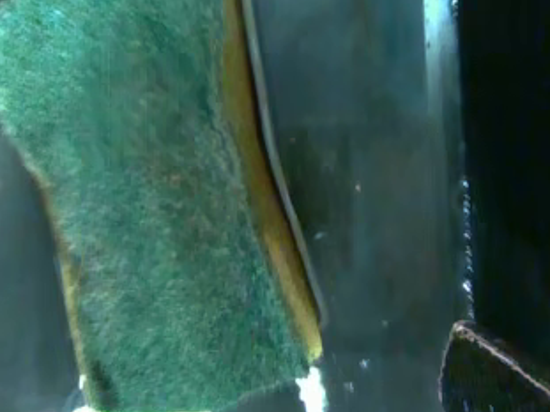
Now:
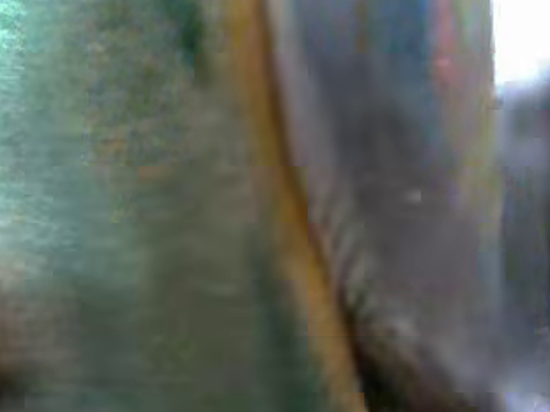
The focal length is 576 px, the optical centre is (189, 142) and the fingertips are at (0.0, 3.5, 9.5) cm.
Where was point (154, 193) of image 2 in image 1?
[176, 191]
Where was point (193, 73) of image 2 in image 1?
[204, 114]
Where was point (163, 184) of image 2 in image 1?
[182, 185]
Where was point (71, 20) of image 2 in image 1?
[125, 84]
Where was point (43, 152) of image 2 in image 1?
[102, 164]
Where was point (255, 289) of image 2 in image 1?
[242, 252]
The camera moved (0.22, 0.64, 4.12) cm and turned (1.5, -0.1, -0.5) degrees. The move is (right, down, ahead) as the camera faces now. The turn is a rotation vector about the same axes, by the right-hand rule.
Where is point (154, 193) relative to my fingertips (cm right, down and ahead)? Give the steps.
Match in image 1: (176, 191)
Lens distortion: small
Corrected for the turn = (176, 191) rotated by (-1.5, 0.1, 0.5) degrees = (176, 206)
Disparity in x = 176 - 154 = 22 px
Pixels from centre = 176 - 189 = -13 px
Depth = (focal length · move right - pixels from centre · move ahead) / disparity = (576 · 0.22 - (-13) · 4.12) / 22 = (126.72 - (-53.56)) / 22 = 180.28 / 22 = 8.2 cm
Right of the camera = (x - centre x) · depth / focal length = (154 - 189) · 8.2 / 576 = -0.5 cm
Down from the camera = (y - centre y) · depth / focal length = (193 - 142) · 8.2 / 576 = 0.7 cm
Offset = (right, down, depth) - fingertips = (-0.5, 0.7, 8.2) - (0.0, 3.5, 9.5) = (-0.5, -2.8, -1.3) cm
Is that point where the fingertips would close? no
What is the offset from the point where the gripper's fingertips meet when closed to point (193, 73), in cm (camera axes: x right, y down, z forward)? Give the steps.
Match in image 1: (204, 114)
Lens distortion: small
Corrected for the turn = (204, 114) rotated by (-1.5, 0.1, 0.5) degrees = (205, 129)
Disparity in y = 129 - 73 = 56 px
Pixels from centre = 129 - 142 = -13 px
Depth = (focal length · move down - pixels from centre · move ahead) / disparity = (576 · 0.64 - (-13) · 4.12) / 56 = (368.64 - (-53.56)) / 56 = 422.2 / 56 = 7.5 cm
Right of the camera = (x - centre x) · depth / focal length = (193 - 189) · 7.5 / 576 = 0.1 cm
Down from the camera = (y - centre y) · depth / focal length = (73 - 142) · 7.5 / 576 = -0.9 cm
Offset = (right, down, depth) - fingertips = (0.1, -0.9, 7.5) - (0.0, 3.5, 9.5) = (0.1, -4.4, -2.0) cm
Is that point where the fingertips would close? no
